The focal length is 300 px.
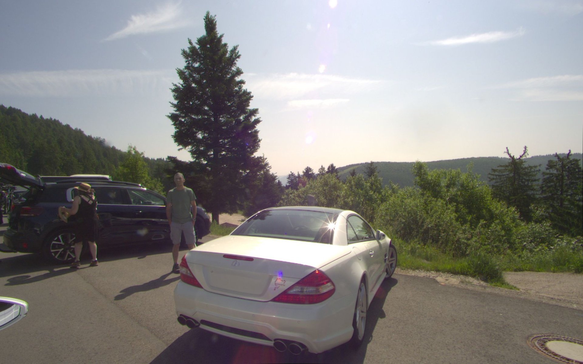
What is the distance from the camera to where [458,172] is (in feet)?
51.8

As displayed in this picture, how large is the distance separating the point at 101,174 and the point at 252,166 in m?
34.9

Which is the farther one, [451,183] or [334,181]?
[334,181]

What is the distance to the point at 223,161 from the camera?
16.3 metres

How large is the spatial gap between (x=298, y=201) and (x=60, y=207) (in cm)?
1874

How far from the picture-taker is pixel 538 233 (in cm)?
1505

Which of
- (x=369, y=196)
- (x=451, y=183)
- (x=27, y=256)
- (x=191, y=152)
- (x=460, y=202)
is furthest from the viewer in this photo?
(x=369, y=196)

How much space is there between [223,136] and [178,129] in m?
2.45

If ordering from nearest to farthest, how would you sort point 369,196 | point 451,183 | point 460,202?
point 460,202
point 451,183
point 369,196

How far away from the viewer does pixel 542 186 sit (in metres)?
47.2

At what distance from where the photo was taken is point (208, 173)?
55.3 feet

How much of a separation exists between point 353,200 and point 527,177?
141 ft

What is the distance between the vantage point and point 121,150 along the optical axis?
20492 mm

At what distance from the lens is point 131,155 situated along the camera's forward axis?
825 inches

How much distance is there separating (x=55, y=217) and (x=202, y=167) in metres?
11.1

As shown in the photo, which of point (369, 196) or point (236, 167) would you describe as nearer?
point (236, 167)

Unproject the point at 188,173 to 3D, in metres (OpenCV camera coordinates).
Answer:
(-6.21, -0.83, 17.96)

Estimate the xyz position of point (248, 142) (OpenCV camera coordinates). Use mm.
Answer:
(-2393, -2418, 16432)

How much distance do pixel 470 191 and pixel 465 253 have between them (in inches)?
140

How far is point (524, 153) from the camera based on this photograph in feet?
163

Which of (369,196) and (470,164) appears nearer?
(470,164)

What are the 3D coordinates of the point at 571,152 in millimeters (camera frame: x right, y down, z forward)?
(42473, -5189, 45240)

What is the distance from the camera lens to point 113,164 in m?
34.7
